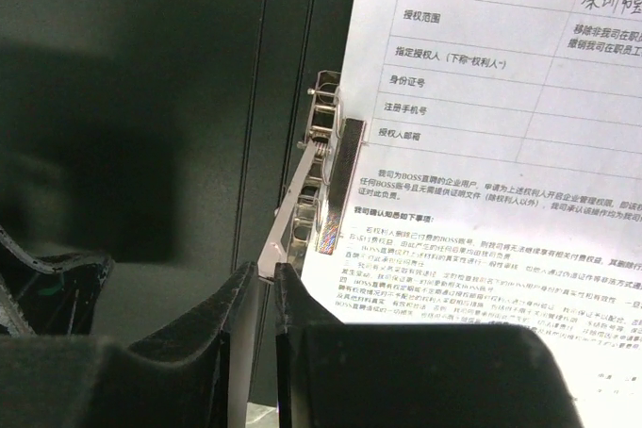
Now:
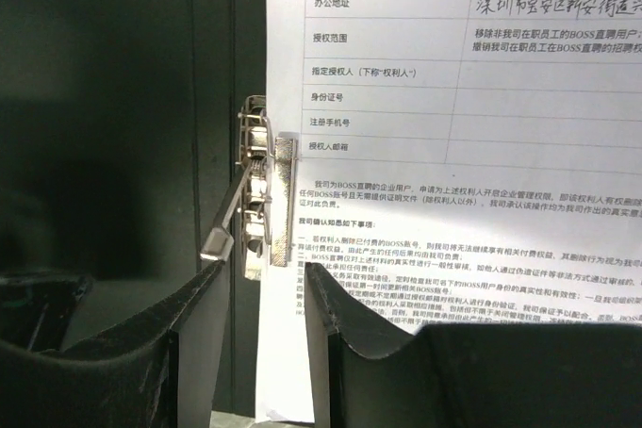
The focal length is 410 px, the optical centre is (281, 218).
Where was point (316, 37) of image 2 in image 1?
[407, 13]
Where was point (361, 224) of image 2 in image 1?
[419, 218]
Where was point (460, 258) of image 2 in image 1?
[511, 258]
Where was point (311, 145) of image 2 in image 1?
[381, 131]
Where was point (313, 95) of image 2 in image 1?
[392, 77]
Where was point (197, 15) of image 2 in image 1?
out of view
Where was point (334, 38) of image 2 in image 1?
[426, 17]
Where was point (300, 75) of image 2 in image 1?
[382, 54]
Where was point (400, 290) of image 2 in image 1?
[445, 287]
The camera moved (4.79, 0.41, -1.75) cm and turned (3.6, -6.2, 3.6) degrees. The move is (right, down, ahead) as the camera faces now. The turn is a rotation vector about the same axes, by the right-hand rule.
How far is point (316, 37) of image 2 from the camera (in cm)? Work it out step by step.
In image 1: (407, 13)
Lens distortion: small
Without the rotation = (407, 13) rotated by (-3.6, 6.2, -3.6) degrees = (440, 28)
Disparity in x = 440 - 316 = 124 px
Pixels from centre = 440 - 281 = 159 px
Depth = (focal length · move right - pixels from centre · move ahead) / disparity = (410 · 4.79 - 159 · (-1.75)) / 124 = (1963.9 - (-278.25)) / 124 = 2242.15 / 124 = 18.1 cm
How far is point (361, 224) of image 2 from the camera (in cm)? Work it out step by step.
In image 1: (419, 218)
Lens distortion: small
Without the rotation = (419, 218) rotated by (-3.6, 6.2, -3.6) degrees = (471, 234)
Disparity in x = 471 - 361 = 110 px
Pixels from centre = 471 - 281 = 190 px
Depth = (focal length · move right - pixels from centre · move ahead) / disparity = (410 · 4.79 - 190 · (-1.75)) / 110 = (1963.9 - (-332.5)) / 110 = 2296.4 / 110 = 20.9 cm
